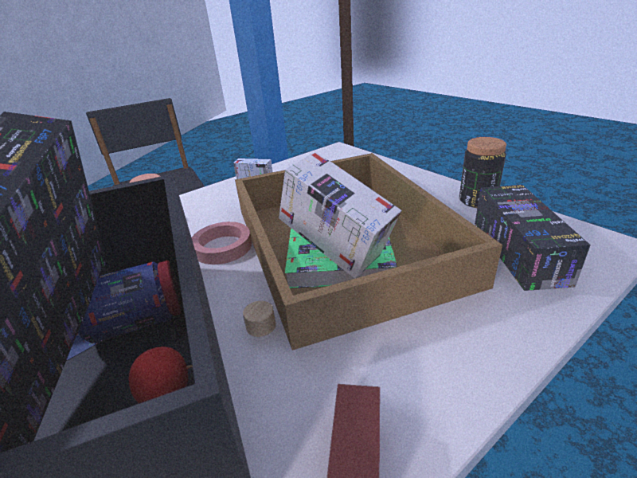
From where the picture was taken, the cylinder at pixel x=259, y=319 is about 19.5 inches away.
The distance between the camera and point x=259, y=168 comes out to 31.7 inches.
Relative to the camera, point x=557, y=391 sits at a depth of 54.8 inches.
The vector from the cylinder at pixel x=259, y=319 to the jar at pixel x=481, y=167 has a length of 19.2 inches.
Looking through the camera, the box at pixel x=531, y=238 is about 20.8 inches away.
The depth at point x=177, y=417 is 9.3 inches.
The estimated depth of the jar at pixel x=481, y=167 from the camera is 27.8 inches.
The estimated depth of point x=431, y=188 from the camera is 33.2 inches.
